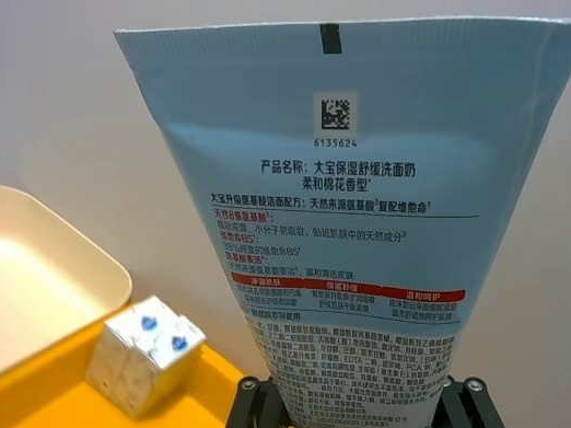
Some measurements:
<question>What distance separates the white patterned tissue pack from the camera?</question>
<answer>Close to 38.1 cm.</answer>
